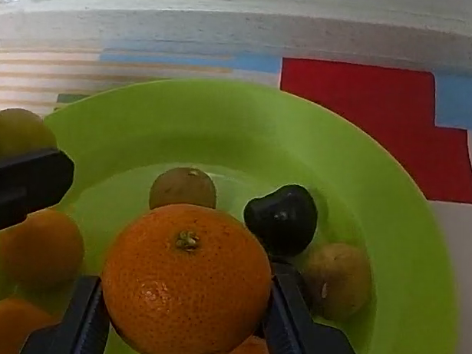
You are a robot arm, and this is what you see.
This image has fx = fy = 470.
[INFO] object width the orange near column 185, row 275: 4 cm
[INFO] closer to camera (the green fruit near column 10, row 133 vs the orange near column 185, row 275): the orange
